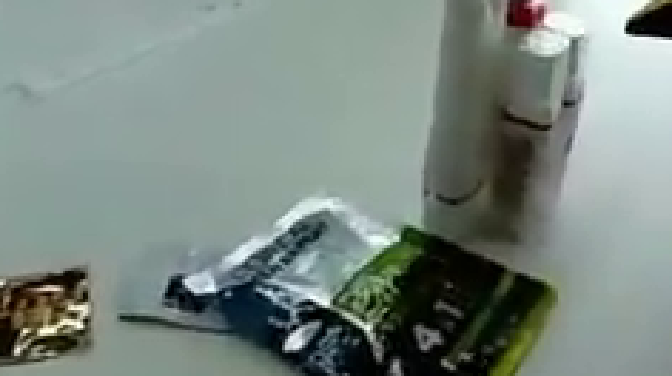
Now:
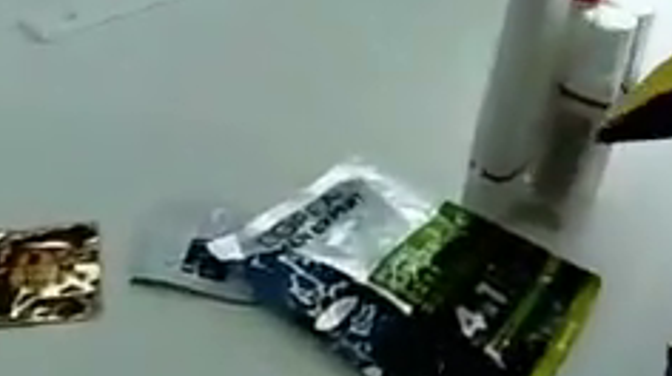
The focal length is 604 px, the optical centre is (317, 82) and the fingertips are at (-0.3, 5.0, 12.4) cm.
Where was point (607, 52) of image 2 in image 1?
[542, 77]
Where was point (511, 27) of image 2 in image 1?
[446, 59]
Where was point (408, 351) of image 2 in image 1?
[369, 368]
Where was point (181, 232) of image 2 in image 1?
[161, 270]
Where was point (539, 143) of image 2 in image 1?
[488, 165]
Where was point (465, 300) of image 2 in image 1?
[423, 318]
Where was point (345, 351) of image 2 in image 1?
[311, 370]
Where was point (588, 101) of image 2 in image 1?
[528, 123]
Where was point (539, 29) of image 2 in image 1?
[474, 60]
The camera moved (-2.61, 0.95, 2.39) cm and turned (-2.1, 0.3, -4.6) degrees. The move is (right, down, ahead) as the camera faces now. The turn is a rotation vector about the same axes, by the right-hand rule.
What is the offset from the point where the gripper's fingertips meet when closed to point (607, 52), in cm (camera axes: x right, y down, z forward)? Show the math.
In image 1: (542, 77)
Lens distortion: too large to triangulate
Depth by eye ≈ 26.0 cm
Right of the camera ≈ 13.7 cm
Down from the camera ≈ -1.4 cm
Offset = (right, down, depth) − fingertips = (13.7, -1.4, 26.0) − (-0.3, 5.0, 12.4) = (14.0, -6.4, 13.6) cm
Would closing now pinch that exact spot? no
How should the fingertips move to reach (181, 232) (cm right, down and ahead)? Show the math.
In image 1: (161, 270)
Lens distortion: too large to triangulate
Depth by eye ≈ 29.0 cm
Right of the camera ≈ -6.8 cm
Down from the camera ≈ 7.5 cm
Offset = (right, down, depth) − fingertips = (-6.8, 7.5, 29.0) − (-0.3, 5.0, 12.4) = (-6.5, 2.5, 16.6) cm
Would closing now pinch that exact spot? no
